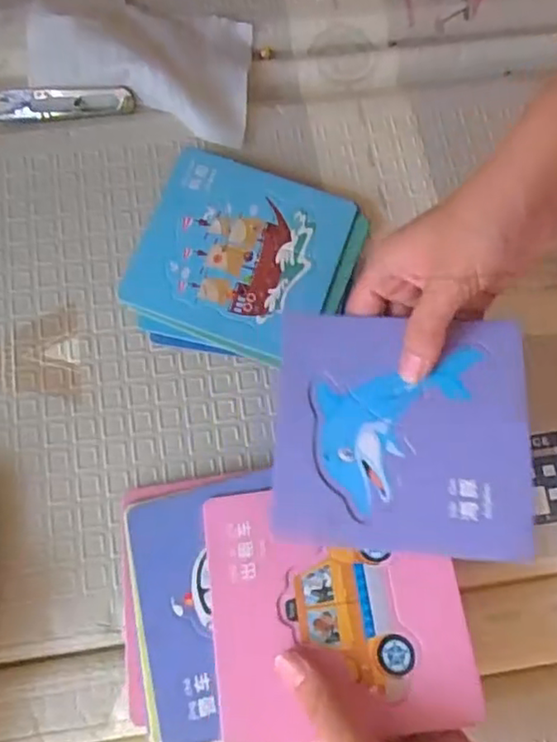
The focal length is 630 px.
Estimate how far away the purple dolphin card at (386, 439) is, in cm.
32.0
